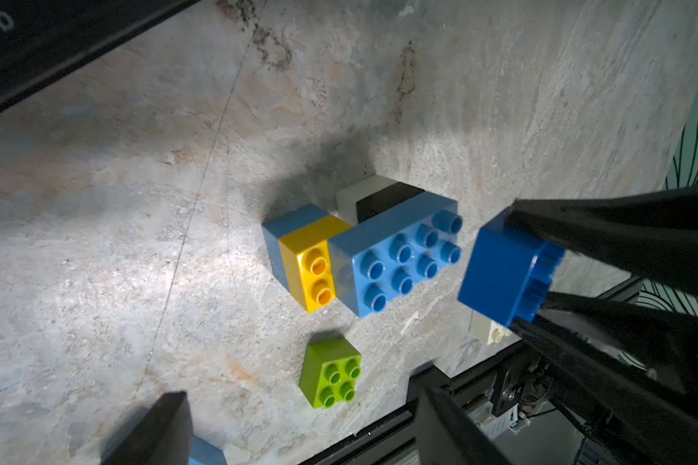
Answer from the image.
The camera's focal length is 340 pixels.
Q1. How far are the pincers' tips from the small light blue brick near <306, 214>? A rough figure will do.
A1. 10 centimeters.

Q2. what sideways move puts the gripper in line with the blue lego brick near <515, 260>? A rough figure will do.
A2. It comes to 8 centimeters right.

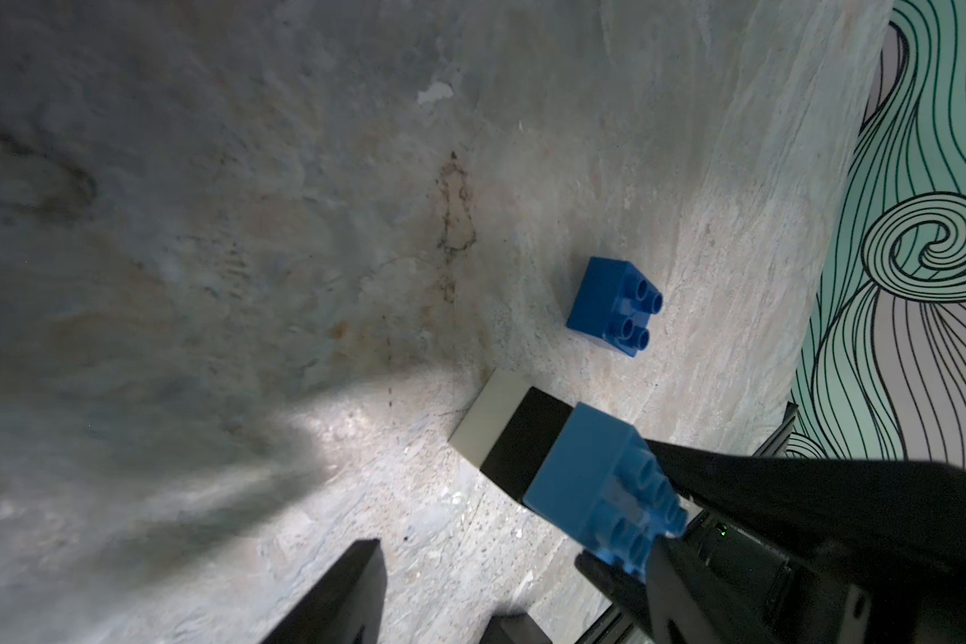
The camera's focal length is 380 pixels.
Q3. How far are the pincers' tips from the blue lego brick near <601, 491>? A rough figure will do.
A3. 3 centimeters.

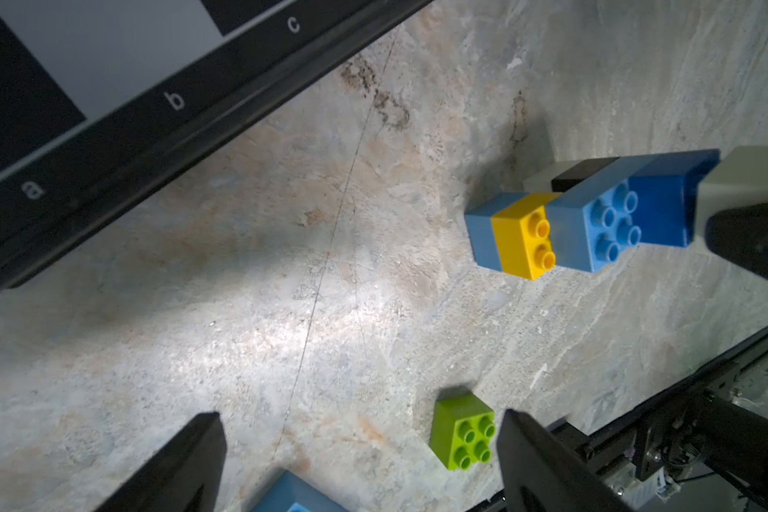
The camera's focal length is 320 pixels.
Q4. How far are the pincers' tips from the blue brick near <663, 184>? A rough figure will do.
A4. 17 centimeters.

